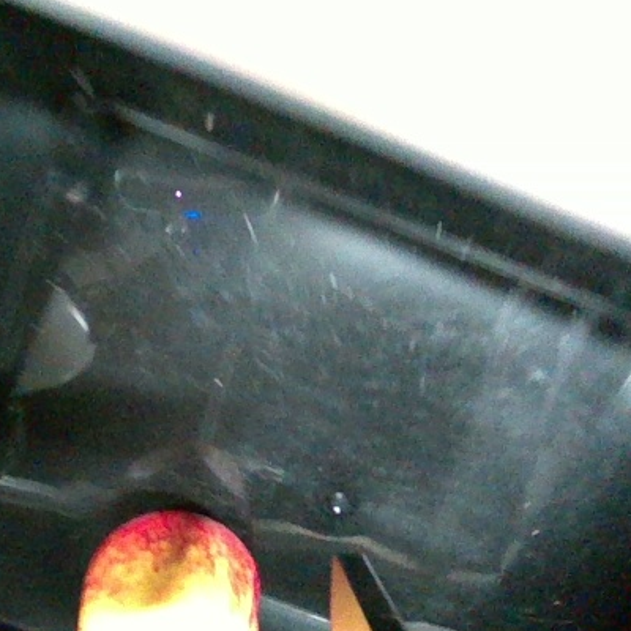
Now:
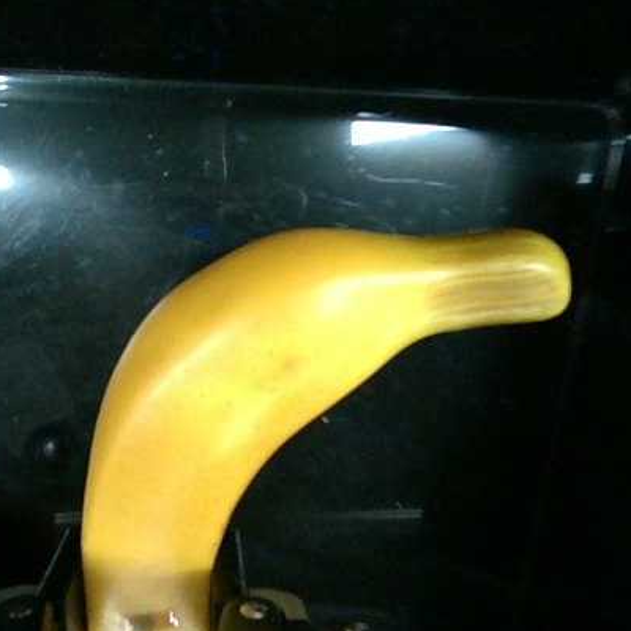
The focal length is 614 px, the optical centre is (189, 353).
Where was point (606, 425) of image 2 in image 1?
out of view
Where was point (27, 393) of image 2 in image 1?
[338, 454]
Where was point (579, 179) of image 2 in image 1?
out of view
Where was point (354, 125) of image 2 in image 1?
out of view
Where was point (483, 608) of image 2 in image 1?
out of view
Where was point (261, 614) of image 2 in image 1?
on the gripper
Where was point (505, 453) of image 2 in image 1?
out of view
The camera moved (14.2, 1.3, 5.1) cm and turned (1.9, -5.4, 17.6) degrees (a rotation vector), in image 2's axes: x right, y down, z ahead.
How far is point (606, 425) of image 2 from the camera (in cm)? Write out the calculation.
Same point in image 1: out of view, so can't triangulate
Estimated depth ≈ 16.5 cm
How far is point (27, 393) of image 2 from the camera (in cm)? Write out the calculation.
Same point in image 1: (338, 454)
Lens distortion: small
With the camera's turn undone = (338, 454) rotated by (-1.9, 5.4, -17.6) degrees = (429, 417)
Disparity in x = 429 − 27 = 402 px
Pixels from centre = 429 − 189 = 240 px
Depth = (focal length × move right − pixels from centre × move ahead) ÷ disparity = (614 × 14.2 − 240 × 5.1) ÷ 402 = (8718.8 − 1224) ÷ 402 = 7494.8 ÷ 402 = 18.6 cm
